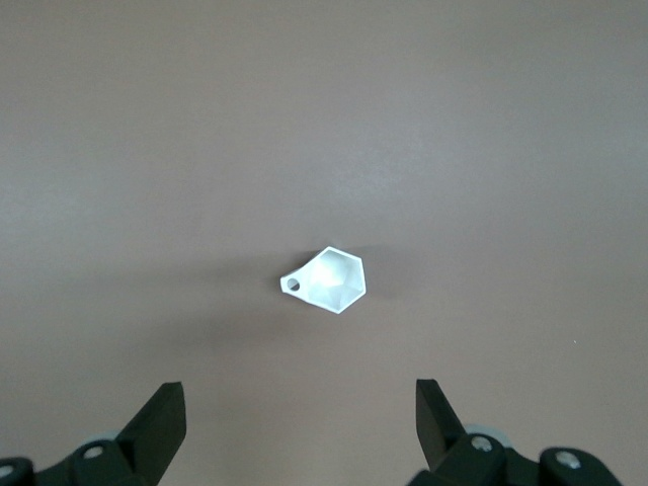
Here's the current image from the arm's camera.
Operator: How far away from the viewer does the cup at [332, 280] sit in centimetres? A rough figure will do.
Robot: 59
Operator: Depth estimate for the point at [609, 31], please. Report lengths in centimetres. A rough figure will do.
Robot: 57
Operator: distance from the point at [399, 185] to the cup at [332, 280] in centimetres? A rough figure will do.
Robot: 17
Operator: I'd like the distance from the camera to the point at [390, 47]. Report lengths in centimetres. A rough figure will do.
Robot: 57
Operator: Compute the depth of the point at [75, 135] in camera coordinates. Report lengths in centimetres. A rough figure will do.
Robot: 58
